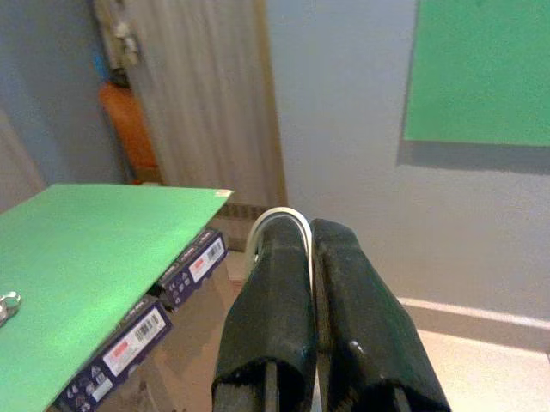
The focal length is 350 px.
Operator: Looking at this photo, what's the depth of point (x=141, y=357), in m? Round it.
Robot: 0.40 m.
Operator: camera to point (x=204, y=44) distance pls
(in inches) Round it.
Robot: 35 in.
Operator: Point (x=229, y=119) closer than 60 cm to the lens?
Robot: No.
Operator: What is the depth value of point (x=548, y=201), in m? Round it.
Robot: 0.68 m.
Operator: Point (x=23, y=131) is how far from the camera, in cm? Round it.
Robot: 101 cm.
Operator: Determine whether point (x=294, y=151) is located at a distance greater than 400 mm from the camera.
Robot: Yes.
